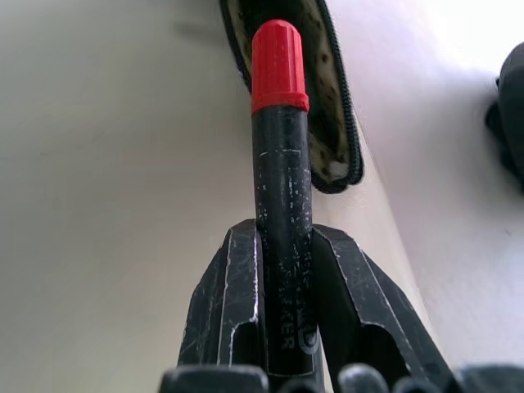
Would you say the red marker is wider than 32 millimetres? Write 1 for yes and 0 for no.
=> 0
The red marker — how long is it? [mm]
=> Looks like 99 millimetres.
